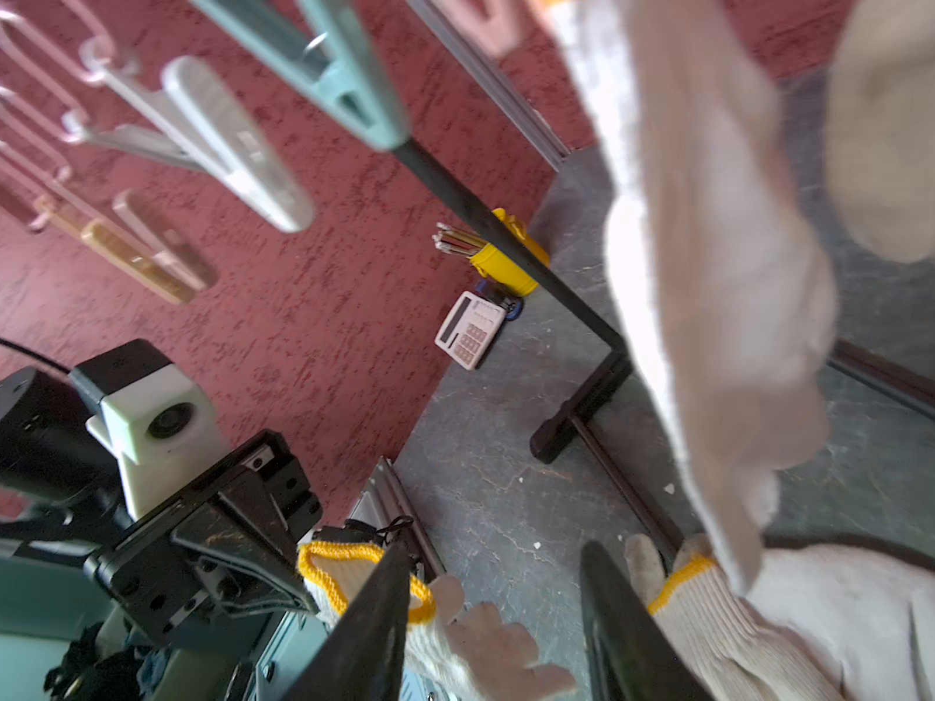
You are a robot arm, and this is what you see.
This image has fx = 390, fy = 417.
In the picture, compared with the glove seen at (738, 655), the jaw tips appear higher.
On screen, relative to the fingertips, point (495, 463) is higher.
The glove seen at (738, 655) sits 230 mm from the gripper's fingertips.
